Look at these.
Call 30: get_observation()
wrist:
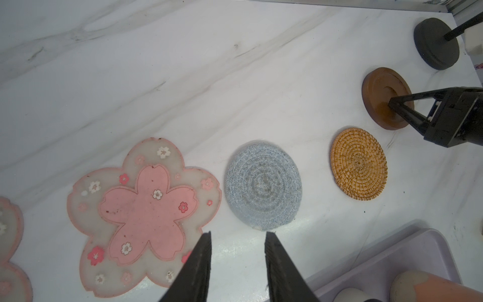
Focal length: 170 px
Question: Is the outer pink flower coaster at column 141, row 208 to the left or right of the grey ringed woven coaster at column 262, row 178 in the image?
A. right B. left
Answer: B.

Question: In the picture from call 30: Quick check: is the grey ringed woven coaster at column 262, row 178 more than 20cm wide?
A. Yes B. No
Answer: B.

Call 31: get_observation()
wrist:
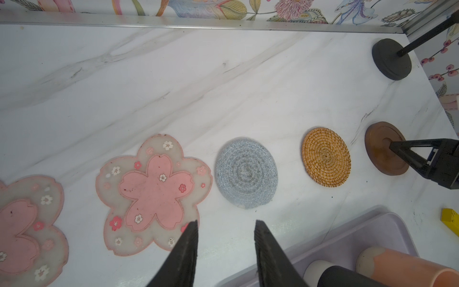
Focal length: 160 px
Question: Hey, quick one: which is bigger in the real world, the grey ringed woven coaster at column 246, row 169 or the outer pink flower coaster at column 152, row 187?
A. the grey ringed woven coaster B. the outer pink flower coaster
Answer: B.

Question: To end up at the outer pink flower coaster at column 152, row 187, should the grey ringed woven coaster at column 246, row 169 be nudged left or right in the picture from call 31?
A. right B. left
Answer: B.

